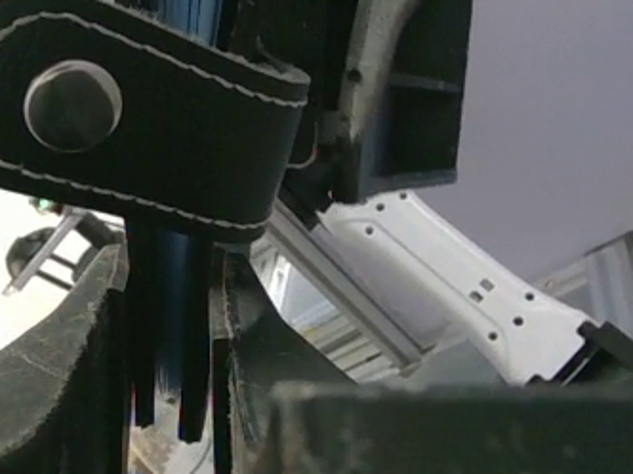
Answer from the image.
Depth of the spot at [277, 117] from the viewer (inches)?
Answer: roughly 4.2 in
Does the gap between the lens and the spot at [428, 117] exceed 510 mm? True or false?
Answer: false
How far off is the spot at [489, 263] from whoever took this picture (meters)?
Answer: roughly 0.563 m
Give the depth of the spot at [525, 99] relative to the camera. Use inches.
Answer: roughly 29.7 in
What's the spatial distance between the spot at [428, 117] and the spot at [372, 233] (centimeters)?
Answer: roughly 37.9 cm
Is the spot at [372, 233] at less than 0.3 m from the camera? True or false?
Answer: false
